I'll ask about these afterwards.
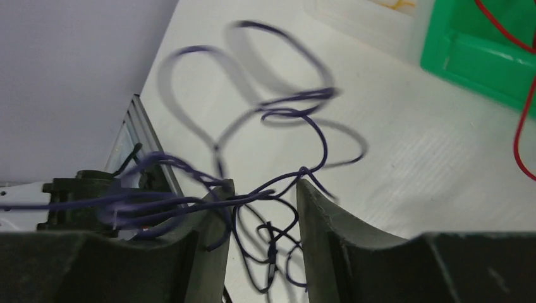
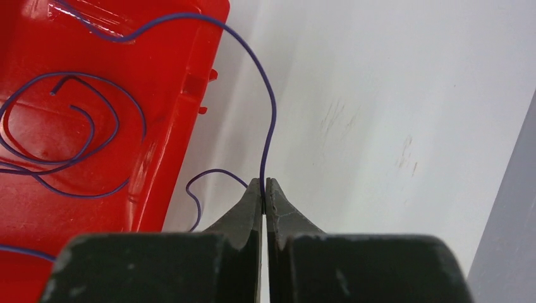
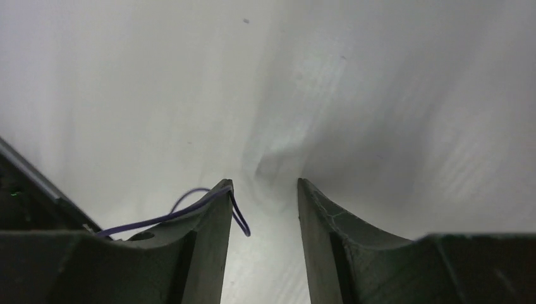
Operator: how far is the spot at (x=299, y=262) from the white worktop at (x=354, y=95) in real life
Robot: roughly 0.103 m
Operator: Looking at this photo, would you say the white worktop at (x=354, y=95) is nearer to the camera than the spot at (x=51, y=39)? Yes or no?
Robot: Yes
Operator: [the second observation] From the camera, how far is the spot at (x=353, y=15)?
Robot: 0.211 m, roughly.
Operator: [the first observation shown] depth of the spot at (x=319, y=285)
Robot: 0.082 m.
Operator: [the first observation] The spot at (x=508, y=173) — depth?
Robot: Roughly 0.155 m from the viewpoint.
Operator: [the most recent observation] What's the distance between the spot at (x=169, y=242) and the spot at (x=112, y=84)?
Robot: About 0.191 m apart.
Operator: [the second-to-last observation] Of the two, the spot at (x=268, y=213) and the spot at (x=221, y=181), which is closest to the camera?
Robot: The spot at (x=268, y=213) is closest.
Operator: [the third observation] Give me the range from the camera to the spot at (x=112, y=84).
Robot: 0.210 m or so.
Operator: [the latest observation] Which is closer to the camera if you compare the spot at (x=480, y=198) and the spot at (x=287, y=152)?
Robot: Looks like the spot at (x=480, y=198).
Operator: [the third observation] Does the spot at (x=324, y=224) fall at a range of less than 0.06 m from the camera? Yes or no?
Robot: No
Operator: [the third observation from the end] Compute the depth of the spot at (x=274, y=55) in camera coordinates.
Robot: Around 0.309 m.
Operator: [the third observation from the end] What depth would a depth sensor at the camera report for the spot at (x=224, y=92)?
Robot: Approximately 0.368 m.
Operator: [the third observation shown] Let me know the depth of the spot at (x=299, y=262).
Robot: Somewhere near 0.167 m.
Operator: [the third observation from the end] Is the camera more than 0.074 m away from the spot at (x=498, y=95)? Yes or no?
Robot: Yes
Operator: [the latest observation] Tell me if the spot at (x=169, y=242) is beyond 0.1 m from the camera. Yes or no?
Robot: No
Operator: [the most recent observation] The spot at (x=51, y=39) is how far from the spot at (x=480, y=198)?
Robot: Approximately 0.323 m.
